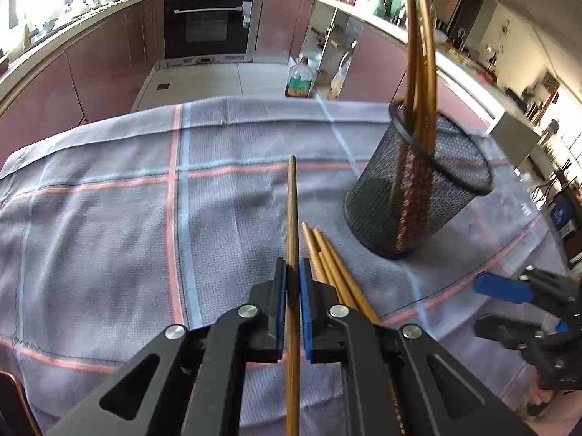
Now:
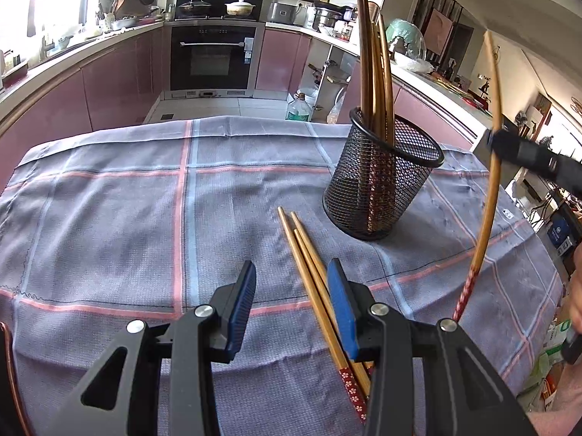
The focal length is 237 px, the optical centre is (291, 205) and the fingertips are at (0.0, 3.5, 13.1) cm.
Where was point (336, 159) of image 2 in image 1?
[356, 152]
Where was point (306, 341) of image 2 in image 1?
[328, 386]
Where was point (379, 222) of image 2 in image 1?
[410, 240]
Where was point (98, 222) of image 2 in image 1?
[81, 254]
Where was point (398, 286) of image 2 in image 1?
[424, 313]
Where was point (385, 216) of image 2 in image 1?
[418, 234]
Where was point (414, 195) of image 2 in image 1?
[454, 214]
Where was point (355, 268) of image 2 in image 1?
[381, 296]
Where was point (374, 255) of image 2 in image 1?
[402, 277]
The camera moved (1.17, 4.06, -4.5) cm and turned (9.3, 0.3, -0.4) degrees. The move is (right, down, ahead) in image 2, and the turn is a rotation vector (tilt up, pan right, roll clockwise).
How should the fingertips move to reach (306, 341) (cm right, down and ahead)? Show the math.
In image 1: (328, 386)
Lens distortion: too large to triangulate
Estimated depth ≈ 14.2 cm
Right of the camera ≈ 1.0 cm
Down from the camera ≈ 9.2 cm
Offset = (right, down, depth) - fingertips = (1.0, 9.2, 14.2) - (0.0, 3.5, 13.1) = (1.0, 5.7, 1.1) cm
Between the fingers? no
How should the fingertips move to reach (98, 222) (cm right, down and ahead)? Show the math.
In image 1: (81, 254)
Lens distortion: too large to triangulate
Estimated depth ≈ 15.9 cm
Right of the camera ≈ -17.2 cm
Down from the camera ≈ 1.5 cm
Offset = (right, down, depth) - fingertips = (-17.2, 1.5, 15.9) - (0.0, 3.5, 13.1) = (-17.2, -2.0, 2.8) cm
Between the fingers? no
